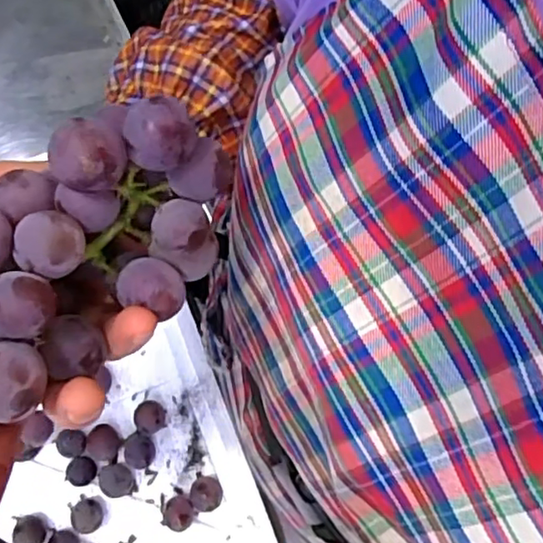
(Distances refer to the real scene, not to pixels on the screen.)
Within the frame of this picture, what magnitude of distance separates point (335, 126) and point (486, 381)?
0.100 m

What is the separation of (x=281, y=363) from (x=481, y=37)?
16.5 centimetres

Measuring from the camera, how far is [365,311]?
224 millimetres

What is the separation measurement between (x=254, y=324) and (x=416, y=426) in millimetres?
98

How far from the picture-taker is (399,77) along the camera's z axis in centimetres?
19.4

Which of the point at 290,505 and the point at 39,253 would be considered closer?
the point at 39,253

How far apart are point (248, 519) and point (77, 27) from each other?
0.462 metres

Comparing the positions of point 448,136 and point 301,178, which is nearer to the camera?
point 448,136

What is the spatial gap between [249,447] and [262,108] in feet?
0.724

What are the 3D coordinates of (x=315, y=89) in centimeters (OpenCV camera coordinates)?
(1.5, -6.7, 21.8)

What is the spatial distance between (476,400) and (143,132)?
14.0 centimetres

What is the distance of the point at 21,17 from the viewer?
1.808ft

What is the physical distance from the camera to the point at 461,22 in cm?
17.3

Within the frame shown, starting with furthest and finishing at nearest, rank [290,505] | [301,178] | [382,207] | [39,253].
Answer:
1. [290,505]
2. [301,178]
3. [382,207]
4. [39,253]

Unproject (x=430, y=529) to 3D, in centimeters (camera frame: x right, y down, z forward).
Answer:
(5.6, 9.1, 22.3)

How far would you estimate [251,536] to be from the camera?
0.428m

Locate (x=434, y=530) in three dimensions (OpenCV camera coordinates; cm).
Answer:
(5.7, 9.1, 22.2)

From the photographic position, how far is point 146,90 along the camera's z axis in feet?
0.977

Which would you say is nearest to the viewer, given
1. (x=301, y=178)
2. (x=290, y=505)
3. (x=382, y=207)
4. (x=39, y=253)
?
(x=39, y=253)

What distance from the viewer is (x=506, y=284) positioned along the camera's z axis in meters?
0.193

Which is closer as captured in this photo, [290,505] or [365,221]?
[365,221]

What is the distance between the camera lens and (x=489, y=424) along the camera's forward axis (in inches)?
7.92

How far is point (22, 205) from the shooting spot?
0.194m
